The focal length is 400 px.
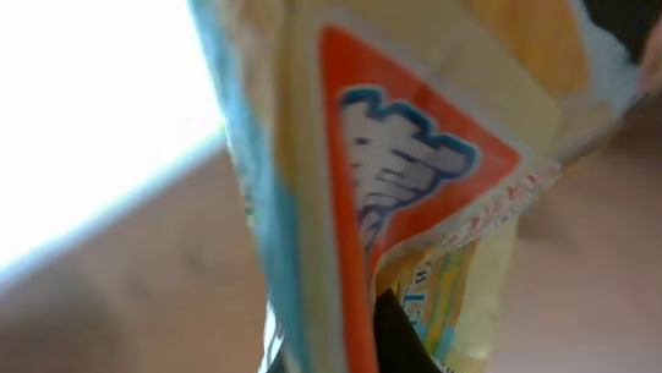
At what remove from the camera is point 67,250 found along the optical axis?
0.490 m

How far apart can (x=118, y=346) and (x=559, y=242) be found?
423 millimetres

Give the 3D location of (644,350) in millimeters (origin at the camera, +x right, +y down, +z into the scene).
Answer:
(171, 89, 213)

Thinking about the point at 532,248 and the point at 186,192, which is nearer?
the point at 532,248

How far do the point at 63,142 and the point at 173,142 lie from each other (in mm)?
83

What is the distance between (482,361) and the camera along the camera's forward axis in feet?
0.820

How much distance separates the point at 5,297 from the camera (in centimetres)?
54.0

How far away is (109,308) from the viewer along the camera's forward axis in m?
0.433

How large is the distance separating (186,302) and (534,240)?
1.003ft

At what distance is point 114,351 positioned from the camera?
0.418 m

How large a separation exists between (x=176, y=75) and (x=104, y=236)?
0.891ft

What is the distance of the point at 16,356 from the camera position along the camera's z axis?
50.3cm

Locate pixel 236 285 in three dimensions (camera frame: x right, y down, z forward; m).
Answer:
(-0.083, 0.088, 0.354)

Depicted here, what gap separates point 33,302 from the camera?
50.6 centimetres

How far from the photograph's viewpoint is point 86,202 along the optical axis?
425 mm

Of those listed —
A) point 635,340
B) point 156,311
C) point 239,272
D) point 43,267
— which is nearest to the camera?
point 635,340

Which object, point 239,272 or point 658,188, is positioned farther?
point 239,272

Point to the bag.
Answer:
(393, 120)
